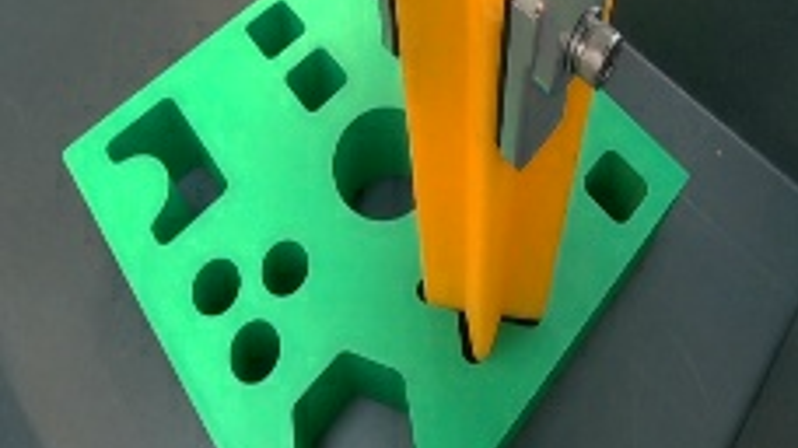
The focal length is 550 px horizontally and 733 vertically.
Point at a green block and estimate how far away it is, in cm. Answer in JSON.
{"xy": [229, 194], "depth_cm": 27.6}
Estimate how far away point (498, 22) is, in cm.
12.2
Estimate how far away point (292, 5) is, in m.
0.330
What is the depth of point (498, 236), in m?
0.178
